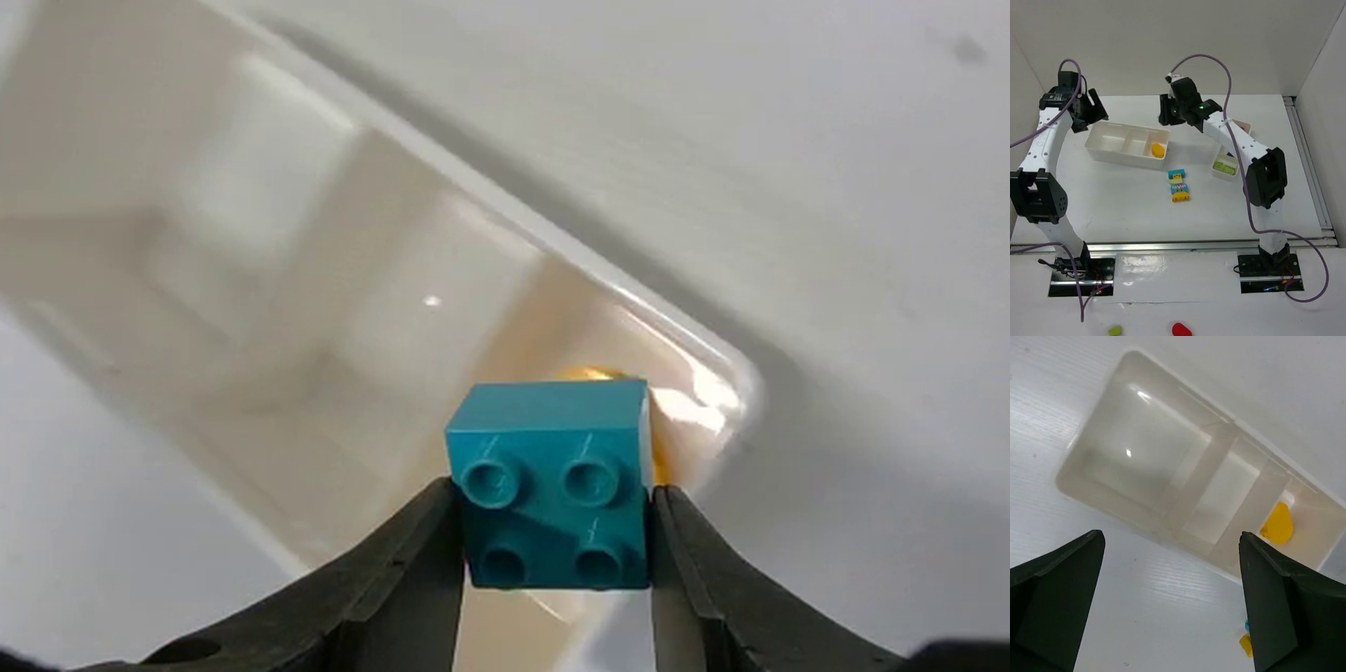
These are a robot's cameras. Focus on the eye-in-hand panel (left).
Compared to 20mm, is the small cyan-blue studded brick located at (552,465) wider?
Yes

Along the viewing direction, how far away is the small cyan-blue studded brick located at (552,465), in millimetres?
Approx. 132mm

